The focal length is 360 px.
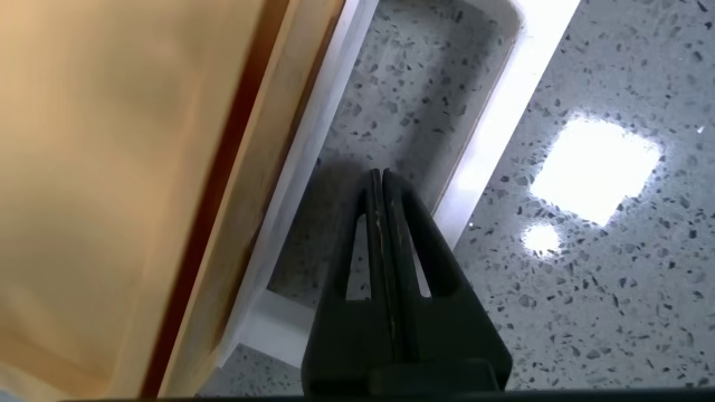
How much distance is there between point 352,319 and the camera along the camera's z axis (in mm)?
73

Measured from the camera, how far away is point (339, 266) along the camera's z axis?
3.38 inches

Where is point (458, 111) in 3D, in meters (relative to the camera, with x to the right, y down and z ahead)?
(0.042, -0.035, 0.141)

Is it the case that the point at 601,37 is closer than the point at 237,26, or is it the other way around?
the point at 237,26

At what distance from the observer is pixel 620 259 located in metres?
0.141

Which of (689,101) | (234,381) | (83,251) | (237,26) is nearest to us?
(237,26)

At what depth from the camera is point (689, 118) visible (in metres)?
0.129

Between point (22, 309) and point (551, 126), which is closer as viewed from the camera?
point (22, 309)

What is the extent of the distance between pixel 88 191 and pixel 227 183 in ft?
0.125

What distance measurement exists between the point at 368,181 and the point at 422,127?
44 millimetres

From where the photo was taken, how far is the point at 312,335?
0.232 feet

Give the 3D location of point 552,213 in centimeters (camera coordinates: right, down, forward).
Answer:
(8.0, 0.6, 14.2)

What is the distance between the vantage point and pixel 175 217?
0.079 meters

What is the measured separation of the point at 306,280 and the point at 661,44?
0.536 ft

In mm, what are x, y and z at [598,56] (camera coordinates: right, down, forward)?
(90, -52, 130)

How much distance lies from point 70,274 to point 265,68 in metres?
0.075

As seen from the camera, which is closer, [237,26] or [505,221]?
[237,26]

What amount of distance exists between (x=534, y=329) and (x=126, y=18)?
0.174 m

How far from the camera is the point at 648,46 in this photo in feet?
0.417

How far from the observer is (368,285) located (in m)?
0.158

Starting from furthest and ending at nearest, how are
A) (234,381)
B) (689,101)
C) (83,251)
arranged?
(234,381) → (689,101) → (83,251)

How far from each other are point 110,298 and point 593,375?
0.181 metres

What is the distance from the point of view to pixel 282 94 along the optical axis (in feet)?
0.272
